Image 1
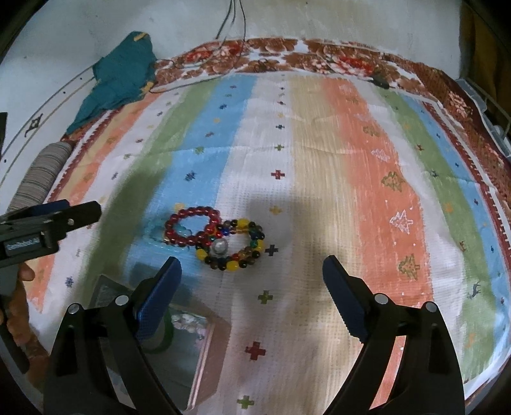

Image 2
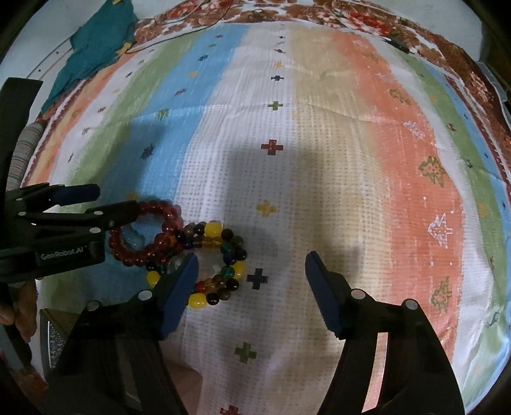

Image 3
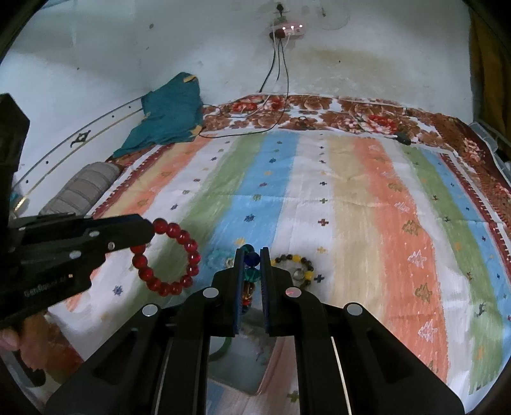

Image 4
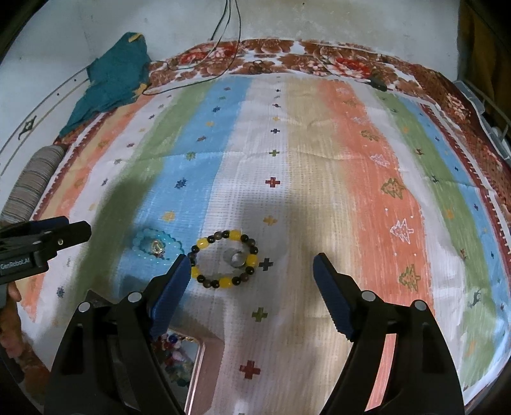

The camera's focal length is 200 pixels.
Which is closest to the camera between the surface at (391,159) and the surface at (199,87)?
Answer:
The surface at (391,159).
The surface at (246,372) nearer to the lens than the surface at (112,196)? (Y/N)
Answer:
Y.
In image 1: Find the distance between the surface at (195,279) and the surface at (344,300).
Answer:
7.1 in.
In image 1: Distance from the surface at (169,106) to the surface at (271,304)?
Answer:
21.7 in.
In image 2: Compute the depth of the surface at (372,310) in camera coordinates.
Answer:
2.4 in.
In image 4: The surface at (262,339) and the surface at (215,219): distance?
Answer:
6.1 in.
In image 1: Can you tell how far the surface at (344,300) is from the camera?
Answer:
3.2 in.
